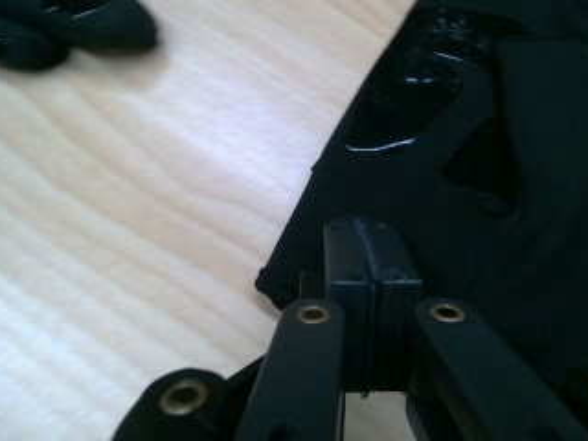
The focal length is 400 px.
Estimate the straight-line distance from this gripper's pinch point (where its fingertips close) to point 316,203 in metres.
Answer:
0.016

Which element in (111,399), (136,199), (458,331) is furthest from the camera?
(136,199)

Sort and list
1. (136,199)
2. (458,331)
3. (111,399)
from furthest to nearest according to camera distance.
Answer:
(136,199) > (111,399) > (458,331)

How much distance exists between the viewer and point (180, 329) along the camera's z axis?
112 mm

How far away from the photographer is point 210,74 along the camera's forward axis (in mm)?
144

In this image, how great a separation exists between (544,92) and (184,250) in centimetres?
13.1

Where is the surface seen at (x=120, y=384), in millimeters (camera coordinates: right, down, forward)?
(-45, 43, 107)

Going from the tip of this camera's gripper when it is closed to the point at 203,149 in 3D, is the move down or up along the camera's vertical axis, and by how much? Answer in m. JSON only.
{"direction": "up", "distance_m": 0.029}

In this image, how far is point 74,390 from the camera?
10.7cm

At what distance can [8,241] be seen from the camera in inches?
4.81

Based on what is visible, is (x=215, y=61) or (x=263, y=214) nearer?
(x=263, y=214)

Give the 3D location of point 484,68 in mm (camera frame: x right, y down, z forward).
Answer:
(73, -58, 147)

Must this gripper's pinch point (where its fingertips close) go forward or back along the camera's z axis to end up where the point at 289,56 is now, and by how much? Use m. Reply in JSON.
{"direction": "forward", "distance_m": 0.035}

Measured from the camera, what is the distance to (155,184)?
12.8cm

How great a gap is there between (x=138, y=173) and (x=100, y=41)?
48 millimetres

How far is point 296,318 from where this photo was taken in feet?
0.222

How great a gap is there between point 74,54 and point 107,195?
2.35 inches

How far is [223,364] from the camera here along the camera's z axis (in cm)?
10.8

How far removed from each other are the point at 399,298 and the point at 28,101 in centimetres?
13.9

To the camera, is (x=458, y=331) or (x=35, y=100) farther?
(x=35, y=100)

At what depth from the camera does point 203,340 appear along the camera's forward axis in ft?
0.362

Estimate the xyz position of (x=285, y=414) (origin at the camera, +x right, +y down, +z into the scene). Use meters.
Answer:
(-0.001, 0.023, 0.048)

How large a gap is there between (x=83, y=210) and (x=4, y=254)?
0.079 ft

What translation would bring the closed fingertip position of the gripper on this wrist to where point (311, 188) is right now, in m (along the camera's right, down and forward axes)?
(-0.012, -0.016, 0.008)

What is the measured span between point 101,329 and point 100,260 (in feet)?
0.066

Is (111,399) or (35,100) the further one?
(35,100)

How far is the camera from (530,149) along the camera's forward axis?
11.9cm
